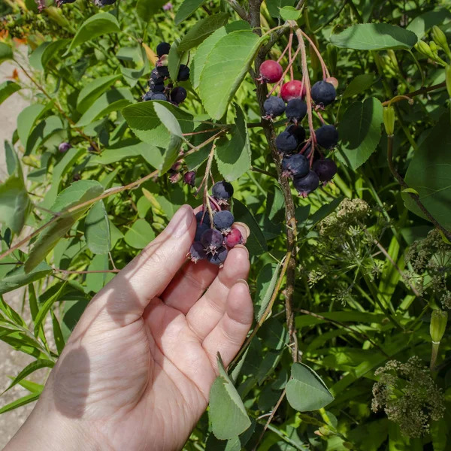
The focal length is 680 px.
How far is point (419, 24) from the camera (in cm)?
41.5
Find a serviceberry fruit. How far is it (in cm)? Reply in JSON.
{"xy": [307, 183], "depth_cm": 32.7}
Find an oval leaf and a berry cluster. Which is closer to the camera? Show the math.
Oval leaf: pixel (307, 389), depth ≈ 36.2 cm
Berry cluster: pixel (295, 134), depth ≈ 32.8 cm
Compare the depths: 32.8 < 36.2
Answer: berry cluster
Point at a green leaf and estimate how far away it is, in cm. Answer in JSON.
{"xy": [65, 219], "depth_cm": 30.6}
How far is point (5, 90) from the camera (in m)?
0.500
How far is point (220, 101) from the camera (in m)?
0.301
